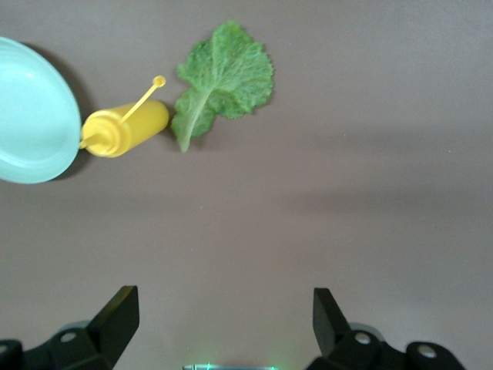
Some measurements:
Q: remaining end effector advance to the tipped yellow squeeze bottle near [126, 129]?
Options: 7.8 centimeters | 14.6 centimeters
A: 14.6 centimeters
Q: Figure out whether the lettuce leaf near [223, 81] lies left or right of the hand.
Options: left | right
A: left
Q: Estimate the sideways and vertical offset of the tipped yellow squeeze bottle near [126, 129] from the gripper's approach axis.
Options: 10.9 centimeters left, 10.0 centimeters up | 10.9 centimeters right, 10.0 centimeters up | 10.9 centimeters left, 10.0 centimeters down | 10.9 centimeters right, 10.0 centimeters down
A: 10.9 centimeters left, 10.0 centimeters up
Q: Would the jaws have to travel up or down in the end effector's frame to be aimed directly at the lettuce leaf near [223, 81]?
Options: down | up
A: up
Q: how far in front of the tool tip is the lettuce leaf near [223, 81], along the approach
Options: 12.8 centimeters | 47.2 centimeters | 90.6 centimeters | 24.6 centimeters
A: 24.6 centimeters
